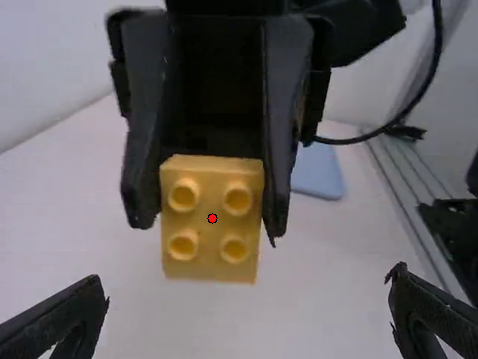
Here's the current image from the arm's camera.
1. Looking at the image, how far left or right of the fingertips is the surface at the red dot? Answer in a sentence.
Centering the tool tip on the surface at the red dot calls for a sideways translation of 0.010m left.
